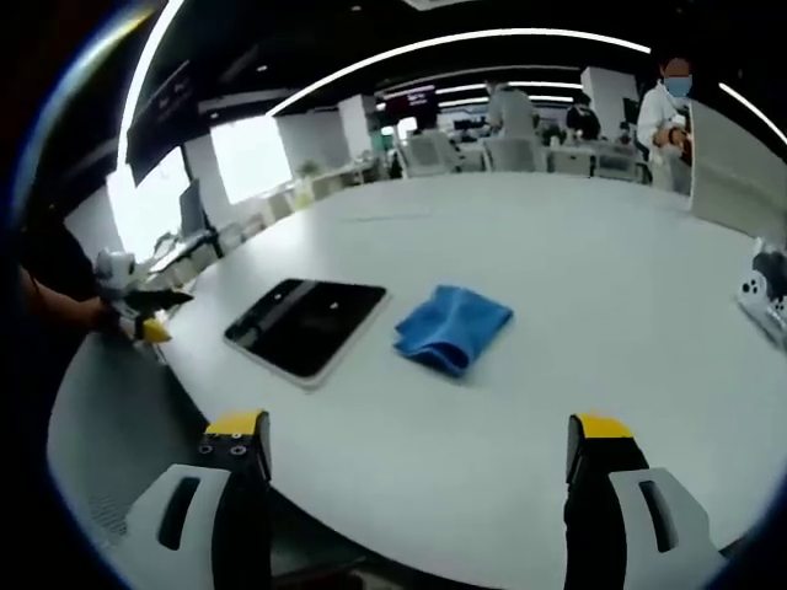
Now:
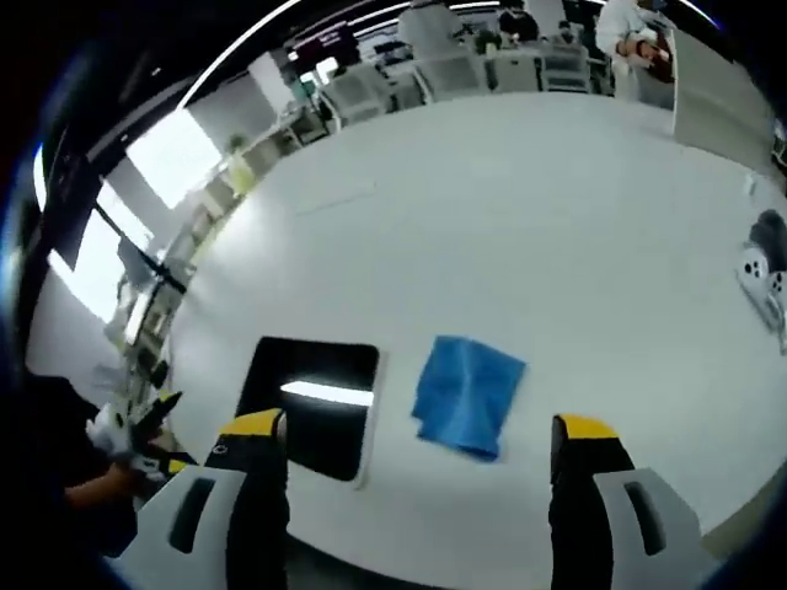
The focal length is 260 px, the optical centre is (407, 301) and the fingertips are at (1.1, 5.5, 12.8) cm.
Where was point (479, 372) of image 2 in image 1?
[466, 306]
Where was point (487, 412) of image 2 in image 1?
[469, 341]
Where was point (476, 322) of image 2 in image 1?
[477, 287]
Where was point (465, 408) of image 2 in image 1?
[446, 327]
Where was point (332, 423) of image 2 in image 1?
[316, 332]
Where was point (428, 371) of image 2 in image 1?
[421, 305]
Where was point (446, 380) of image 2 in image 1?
[435, 310]
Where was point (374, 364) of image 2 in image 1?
[378, 298]
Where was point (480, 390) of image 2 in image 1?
[465, 322]
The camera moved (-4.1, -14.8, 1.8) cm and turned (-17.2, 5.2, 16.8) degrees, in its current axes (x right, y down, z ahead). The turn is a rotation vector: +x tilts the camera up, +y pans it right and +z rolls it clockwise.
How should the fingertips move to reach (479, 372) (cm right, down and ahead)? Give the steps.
Same point in image 1: (466, 306)
Lens distortion: small
With the camera's turn undone = (466, 306) rotated by (17.2, -5.2, -16.8) degrees = (431, 213)
Parallax in y = 213 − 372 = -159 px
Pixels from centre = 213 − 301 = -88 px
Depth = (focal length × move down − pixels from centre × move ahead) ÷ parallax = (260 × (-14.8) − (-88) × 1.8) ÷ (-159) = (-3848 − (-158.4)) ÷ (-159) = -3689.6 ÷ (-159) = 23.2 cm
Right of the camera ≈ 6.7 cm
Down from the camera ≈ 6.7 cm
From the fingertips = (right, down, depth) − fingertips = (6.7, 6.7, 23.2) − (1.1, 5.5, 12.8) = (5.6, 1.2, 10.4) cm
If I closed now, would that point be between the fingertips? no
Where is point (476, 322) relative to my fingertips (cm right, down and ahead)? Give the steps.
Same point in image 1: (477, 287)
Lens distortion: small
With the camera's turn undone = (477, 287) rotated by (17.2, -5.2, -16.8) degrees = (437, 189)
Parallax in y = 189 − 322 = -133 px
Pixels from centre = 189 − 301 = -112 px
Depth = (focal length × move down − pixels from centre × move ahead) ÷ parallax = (260 × (-14.8) − (-112) × 1.8) ÷ (-133) = (-3848 − (-201.6)) ÷ (-133) = -3646.4 ÷ (-133) = 27.4 cm
Right of the camera ≈ 7.5 cm
Down from the camera ≈ 2.3 cm
From the fingertips = (right, down, depth) − fingertips = (7.5, 2.3, 27.4) − (1.1, 5.5, 12.8) = (6.4, -3.2, 14.6) cm
If I closed now, would that point be between the fingertips? no
